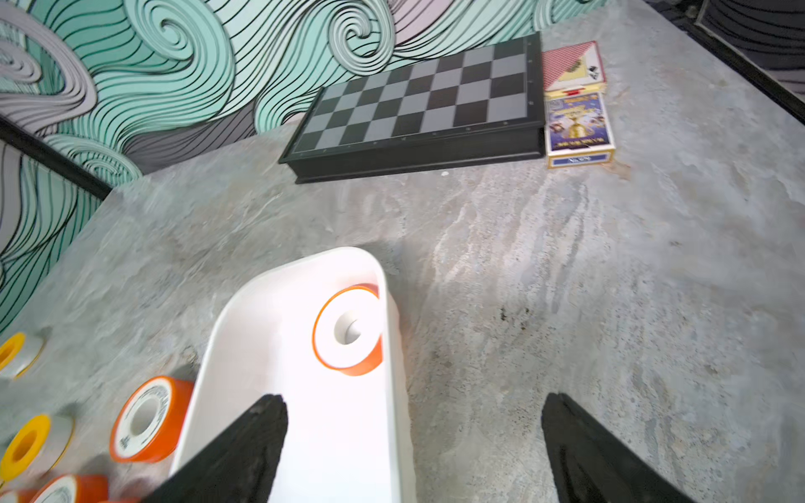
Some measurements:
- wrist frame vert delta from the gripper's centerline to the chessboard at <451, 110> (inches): up by 2.9
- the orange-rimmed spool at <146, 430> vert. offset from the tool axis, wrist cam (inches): down by 6.9
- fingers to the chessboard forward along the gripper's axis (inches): 12.4
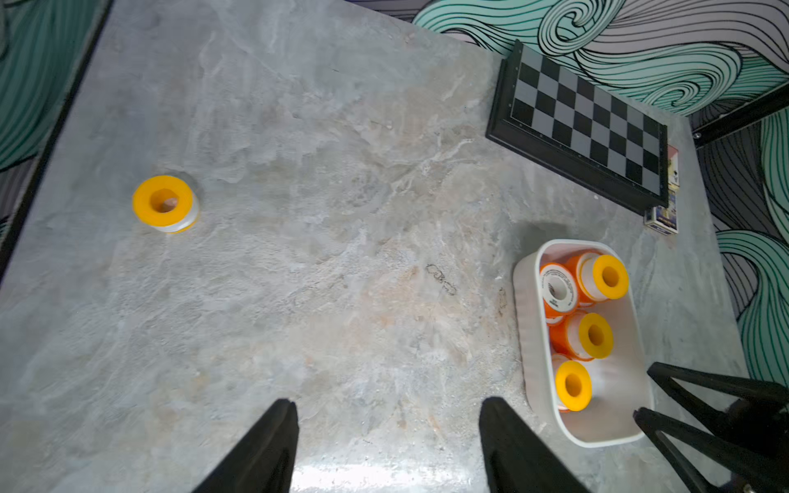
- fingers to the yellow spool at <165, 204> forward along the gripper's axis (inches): 10.4
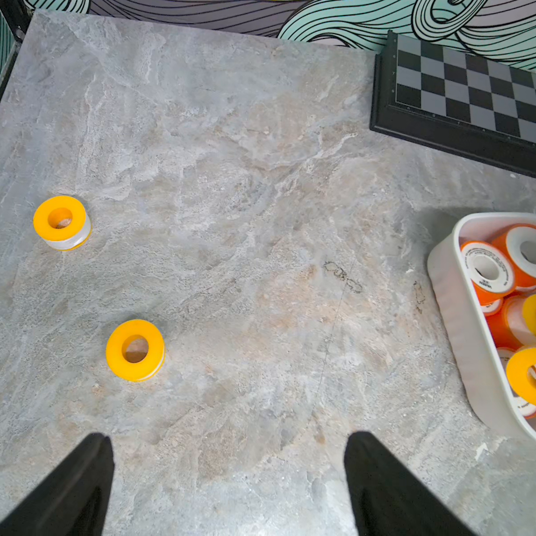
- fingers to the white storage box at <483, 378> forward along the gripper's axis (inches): 7.0
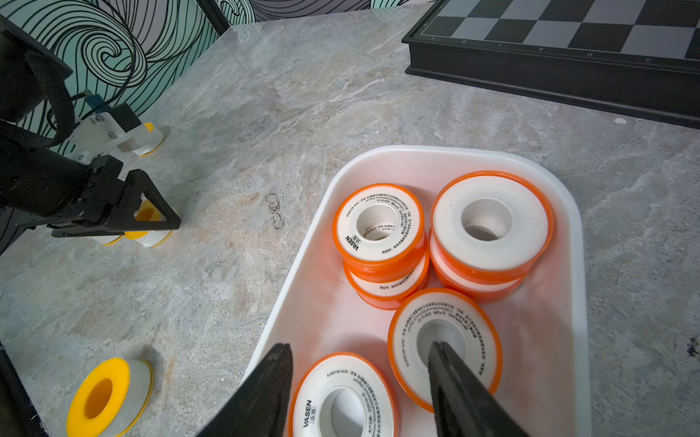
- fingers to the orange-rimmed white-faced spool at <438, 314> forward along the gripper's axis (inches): 2.3
